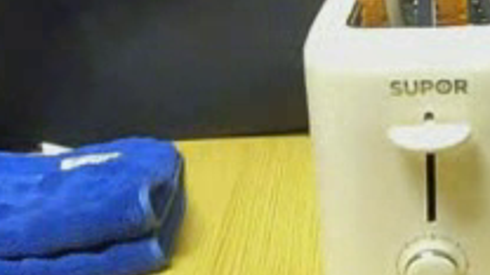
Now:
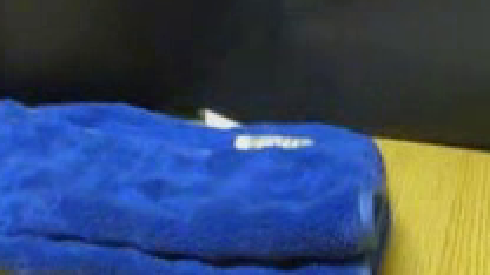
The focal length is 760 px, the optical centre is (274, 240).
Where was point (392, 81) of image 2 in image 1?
[184, 93]
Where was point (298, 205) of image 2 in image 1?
[98, 204]
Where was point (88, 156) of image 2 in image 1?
out of view
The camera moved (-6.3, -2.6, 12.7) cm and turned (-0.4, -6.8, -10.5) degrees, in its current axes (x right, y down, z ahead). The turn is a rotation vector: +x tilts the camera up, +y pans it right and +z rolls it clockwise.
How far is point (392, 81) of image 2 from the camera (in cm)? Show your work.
Match in image 1: (184, 93)
Lens distortion: too large to triangulate
Depth ≈ 52.8 cm
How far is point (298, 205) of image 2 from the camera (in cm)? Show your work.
Match in image 1: (98, 204)
Lens distortion: too large to triangulate
Depth ≈ 37.6 cm
